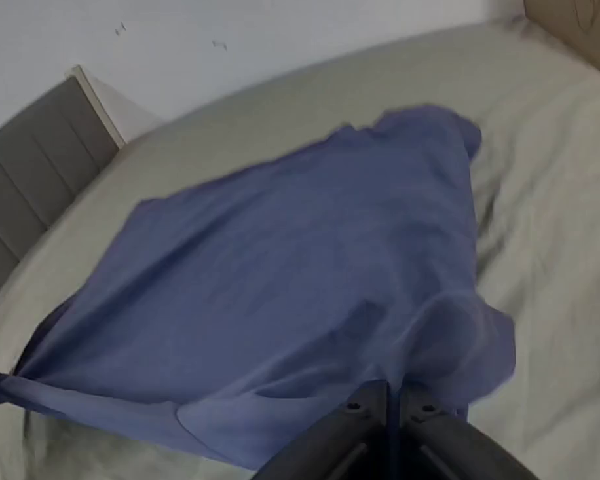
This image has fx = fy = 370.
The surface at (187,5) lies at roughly 102.2 centimeters from the camera.
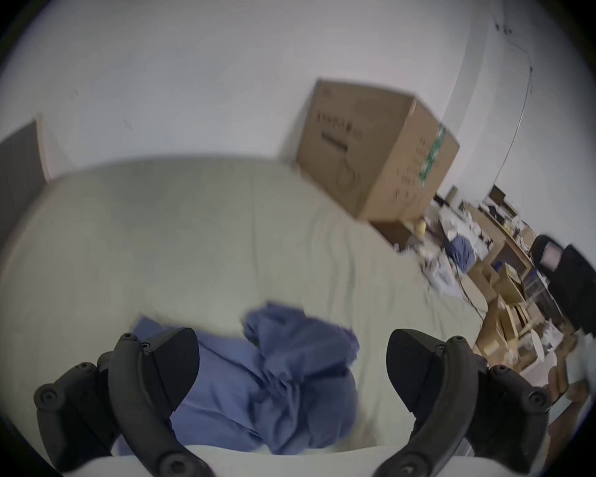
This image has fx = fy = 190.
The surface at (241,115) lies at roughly 78.1 centimeters from the camera.
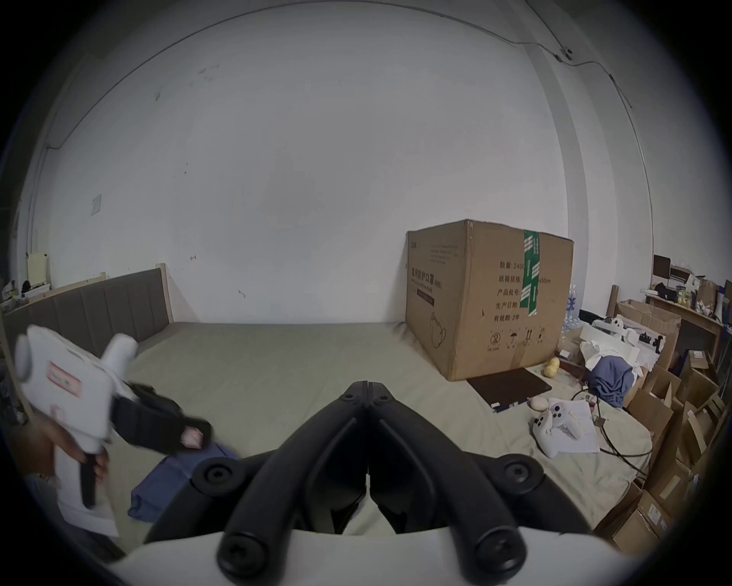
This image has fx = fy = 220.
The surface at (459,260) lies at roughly 58.7 centimeters from the camera.
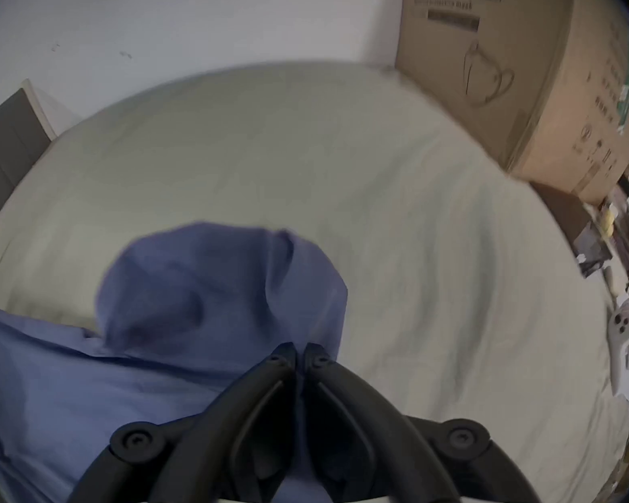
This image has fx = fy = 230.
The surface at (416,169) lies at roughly 23.5 centimeters from the camera.
